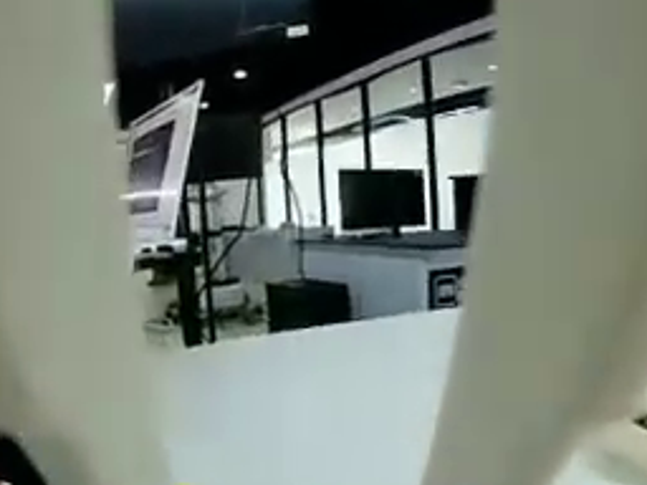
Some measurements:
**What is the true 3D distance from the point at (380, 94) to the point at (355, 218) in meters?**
roughly 2.30 meters

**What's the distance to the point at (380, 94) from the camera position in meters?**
roughly 4.81 meters

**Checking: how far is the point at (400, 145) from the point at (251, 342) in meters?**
roughly 4.17 meters

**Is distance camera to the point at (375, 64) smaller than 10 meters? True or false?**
true

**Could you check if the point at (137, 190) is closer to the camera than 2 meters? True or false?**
true

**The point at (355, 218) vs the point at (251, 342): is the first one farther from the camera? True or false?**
true

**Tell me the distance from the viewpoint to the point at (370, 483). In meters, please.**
roughly 0.29 meters

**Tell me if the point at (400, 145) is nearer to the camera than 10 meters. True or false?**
true

